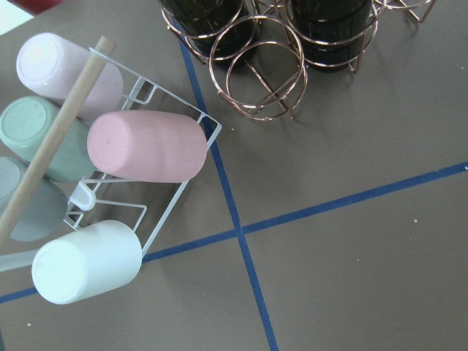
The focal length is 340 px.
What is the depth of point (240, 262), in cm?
42.2
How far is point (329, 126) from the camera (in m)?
0.40
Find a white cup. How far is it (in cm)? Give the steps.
Pixel: (95, 259)
Edges: (75, 231), (97, 294)
Size in the image = sqrt((97 - 75)^2 + (294 - 231)^2) = 67 px
Physical size ≈ 6.1 cm
Distance = focal length * physical size / size in the image = 340 * 6.1 / 67 = 31.0 cm
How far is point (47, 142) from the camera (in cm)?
29.0
